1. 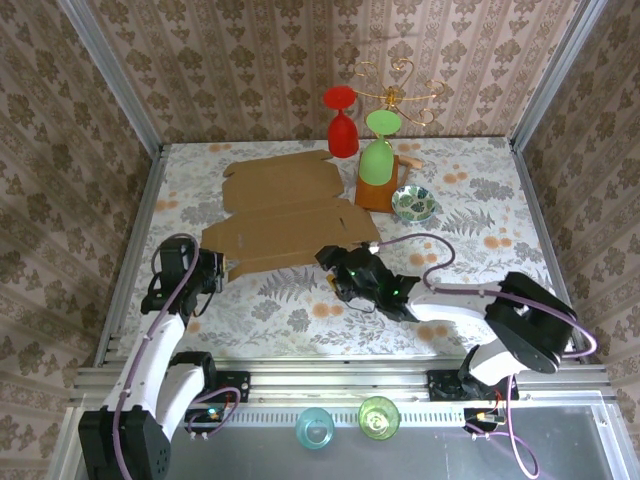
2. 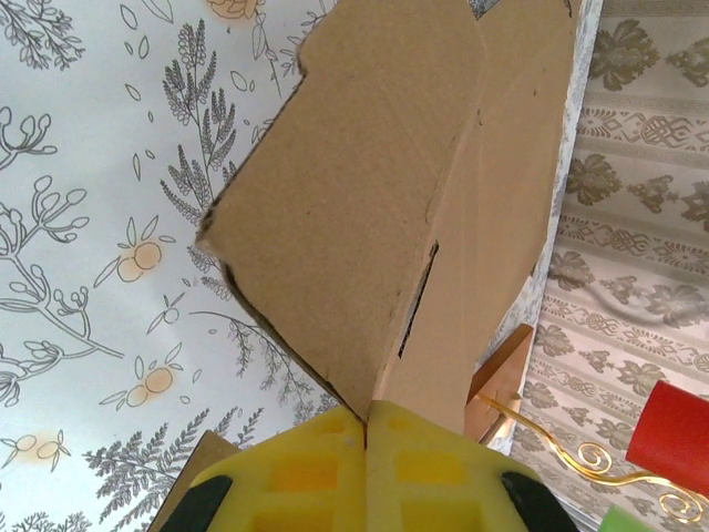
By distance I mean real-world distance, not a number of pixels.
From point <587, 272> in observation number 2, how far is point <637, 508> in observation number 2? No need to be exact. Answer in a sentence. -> The vector from point <587, 272> in observation number 2 to point <637, 508> in observation number 2 has a length of 48 cm.
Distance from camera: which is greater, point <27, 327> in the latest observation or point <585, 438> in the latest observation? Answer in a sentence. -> Given point <27, 327> in the latest observation and point <585, 438> in the latest observation, the farther one from the lens is point <585, 438> in the latest observation.
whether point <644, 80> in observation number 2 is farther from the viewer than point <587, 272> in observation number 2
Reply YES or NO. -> NO
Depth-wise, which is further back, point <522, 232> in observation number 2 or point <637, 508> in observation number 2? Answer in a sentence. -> Of point <522, 232> in observation number 2 and point <637, 508> in observation number 2, the one farther from the camera is point <637, 508> in observation number 2.
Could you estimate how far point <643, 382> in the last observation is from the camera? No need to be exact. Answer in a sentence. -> The distance between the camera and point <643, 382> in the last observation comes out to 63 cm.
